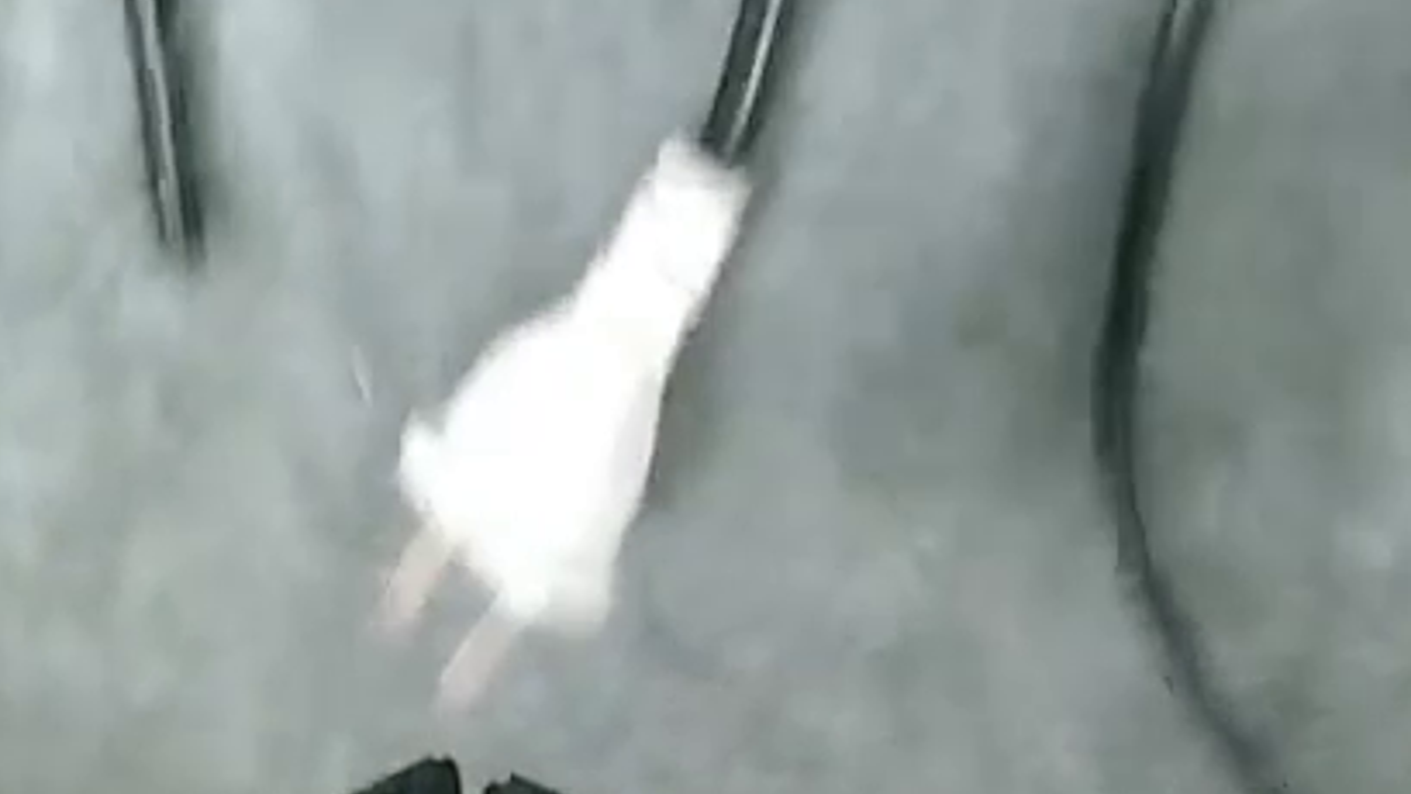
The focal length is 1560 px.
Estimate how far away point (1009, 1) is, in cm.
13.0
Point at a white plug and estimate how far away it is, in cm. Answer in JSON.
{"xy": [522, 488], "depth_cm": 15.7}
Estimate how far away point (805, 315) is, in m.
0.149
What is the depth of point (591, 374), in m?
0.152
